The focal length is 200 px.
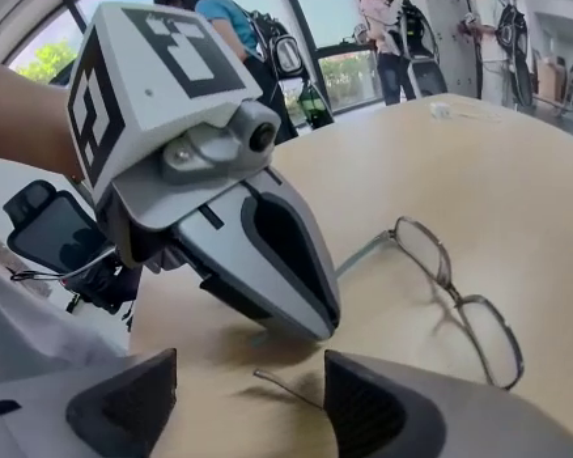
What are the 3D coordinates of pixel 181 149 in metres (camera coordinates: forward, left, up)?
(0.105, 0.060, 0.049)

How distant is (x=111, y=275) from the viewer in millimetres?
825

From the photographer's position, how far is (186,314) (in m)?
0.173

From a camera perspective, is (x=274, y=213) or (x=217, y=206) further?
(x=274, y=213)

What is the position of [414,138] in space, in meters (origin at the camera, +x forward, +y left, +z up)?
(0.331, -0.231, 0.165)

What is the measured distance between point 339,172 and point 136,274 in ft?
3.374

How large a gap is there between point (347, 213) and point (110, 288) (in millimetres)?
1167

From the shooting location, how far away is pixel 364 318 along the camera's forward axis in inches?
5.17

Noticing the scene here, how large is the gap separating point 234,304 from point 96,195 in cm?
11.6

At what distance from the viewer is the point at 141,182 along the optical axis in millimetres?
96

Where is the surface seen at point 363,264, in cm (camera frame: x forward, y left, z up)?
(16.8, -6.6, -2.9)

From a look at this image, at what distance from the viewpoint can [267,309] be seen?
0.112 metres

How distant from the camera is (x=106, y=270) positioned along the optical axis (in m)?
0.813

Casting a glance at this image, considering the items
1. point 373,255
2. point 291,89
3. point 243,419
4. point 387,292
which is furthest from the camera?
point 291,89

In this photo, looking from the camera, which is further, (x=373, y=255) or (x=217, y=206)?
(x=373, y=255)

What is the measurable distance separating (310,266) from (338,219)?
0.331 ft

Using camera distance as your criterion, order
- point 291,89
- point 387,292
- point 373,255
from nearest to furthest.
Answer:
point 387,292 → point 373,255 → point 291,89

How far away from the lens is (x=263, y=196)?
0.135 meters

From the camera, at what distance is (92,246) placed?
0.917m

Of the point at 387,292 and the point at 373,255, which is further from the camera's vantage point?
the point at 373,255

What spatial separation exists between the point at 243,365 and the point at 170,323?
10.0cm

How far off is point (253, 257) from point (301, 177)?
23.1 centimetres

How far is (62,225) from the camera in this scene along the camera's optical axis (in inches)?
29.89
